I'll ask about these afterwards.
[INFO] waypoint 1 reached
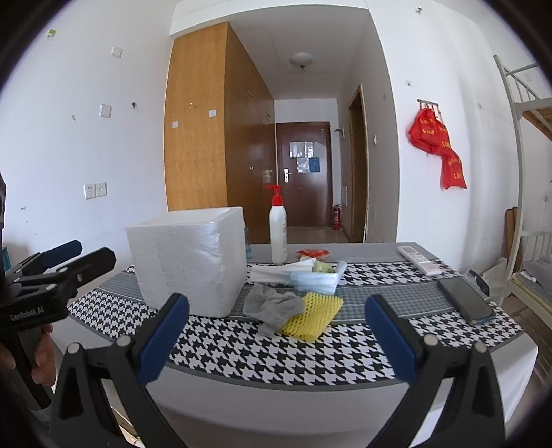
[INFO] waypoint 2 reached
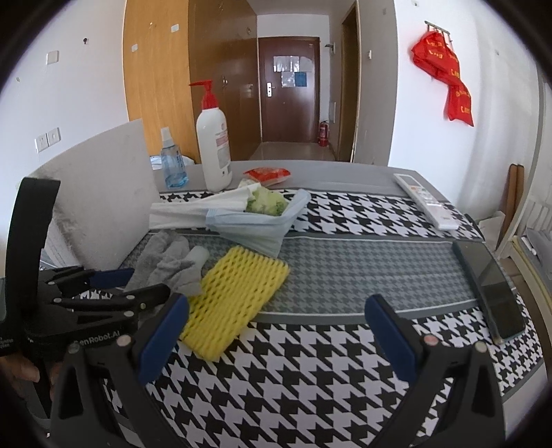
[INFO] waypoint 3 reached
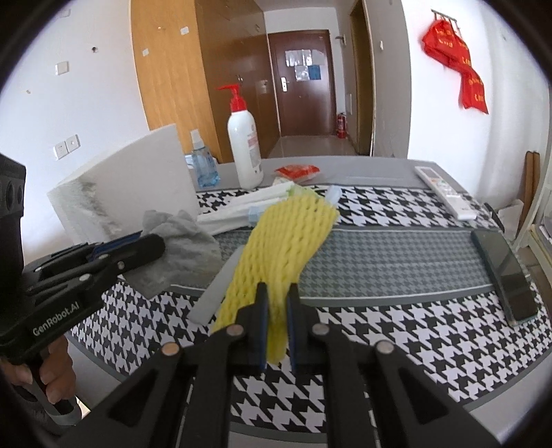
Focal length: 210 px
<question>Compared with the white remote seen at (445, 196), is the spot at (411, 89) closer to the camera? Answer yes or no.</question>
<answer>No</answer>
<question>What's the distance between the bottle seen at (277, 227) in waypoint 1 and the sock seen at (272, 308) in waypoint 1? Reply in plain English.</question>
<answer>About 24.8 cm apart.</answer>
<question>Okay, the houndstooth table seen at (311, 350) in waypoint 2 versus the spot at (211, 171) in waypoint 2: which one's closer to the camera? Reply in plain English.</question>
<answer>The houndstooth table seen at (311, 350) in waypoint 2 is the nearer one.</answer>
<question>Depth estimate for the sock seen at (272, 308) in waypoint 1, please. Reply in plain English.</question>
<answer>30.9 cm, roughly.</answer>
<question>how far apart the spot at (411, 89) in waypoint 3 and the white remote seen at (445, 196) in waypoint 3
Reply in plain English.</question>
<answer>Looks like 106.2 cm.</answer>
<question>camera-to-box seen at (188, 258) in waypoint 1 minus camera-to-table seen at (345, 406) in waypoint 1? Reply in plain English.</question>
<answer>14.5 cm farther.</answer>
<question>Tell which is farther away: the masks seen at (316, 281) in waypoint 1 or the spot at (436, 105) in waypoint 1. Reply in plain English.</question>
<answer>The spot at (436, 105) in waypoint 1 sits farther back.</answer>
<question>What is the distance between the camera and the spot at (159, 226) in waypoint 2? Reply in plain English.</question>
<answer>Maybe 23.6 cm.</answer>
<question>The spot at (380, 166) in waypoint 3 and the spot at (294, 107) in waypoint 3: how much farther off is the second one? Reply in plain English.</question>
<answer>Around 278.9 cm, I think.</answer>
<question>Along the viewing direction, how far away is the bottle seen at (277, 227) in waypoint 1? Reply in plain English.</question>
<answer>51.9 cm from the camera.</answer>
